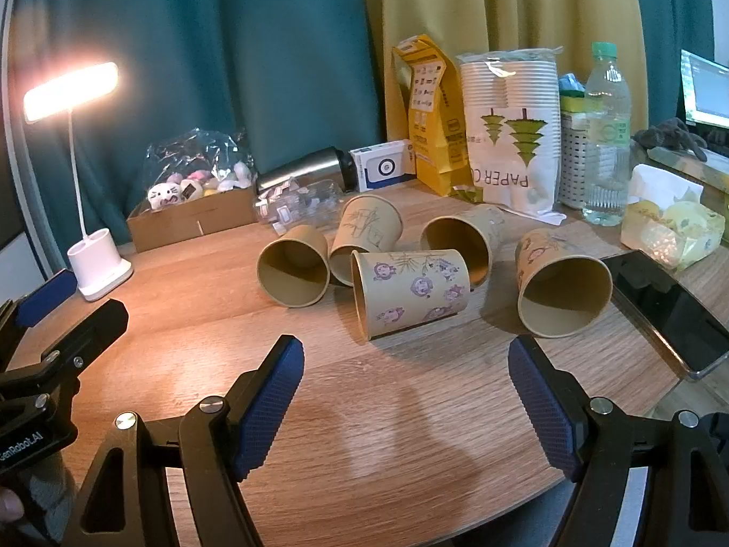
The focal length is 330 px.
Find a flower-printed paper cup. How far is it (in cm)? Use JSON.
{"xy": [400, 288], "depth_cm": 22.9}
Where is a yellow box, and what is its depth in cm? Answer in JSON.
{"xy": [436, 109], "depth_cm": 46.6}
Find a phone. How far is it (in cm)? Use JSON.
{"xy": [671, 313], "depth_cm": 21.2}
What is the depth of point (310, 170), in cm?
52.9
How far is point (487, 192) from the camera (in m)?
0.455
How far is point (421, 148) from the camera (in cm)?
55.2
